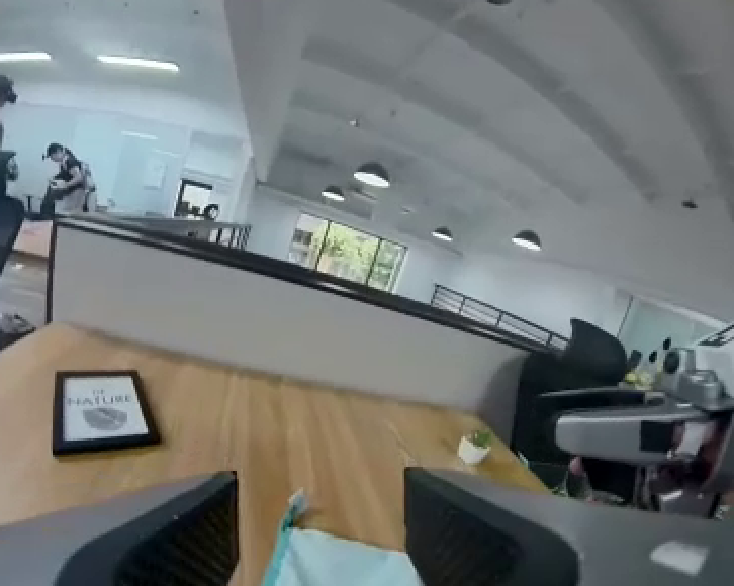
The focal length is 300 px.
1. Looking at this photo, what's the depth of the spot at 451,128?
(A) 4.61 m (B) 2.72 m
A
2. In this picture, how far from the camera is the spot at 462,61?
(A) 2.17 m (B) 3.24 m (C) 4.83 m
B
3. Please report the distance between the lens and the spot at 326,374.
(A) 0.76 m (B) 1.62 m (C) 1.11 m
A
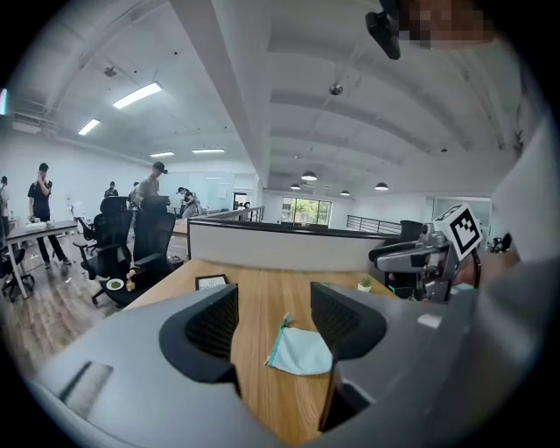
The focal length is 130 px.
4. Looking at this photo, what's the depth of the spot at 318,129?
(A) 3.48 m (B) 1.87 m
A
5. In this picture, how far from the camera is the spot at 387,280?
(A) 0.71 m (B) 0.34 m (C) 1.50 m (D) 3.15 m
A
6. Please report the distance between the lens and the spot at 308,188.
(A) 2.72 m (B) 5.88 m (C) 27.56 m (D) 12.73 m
B
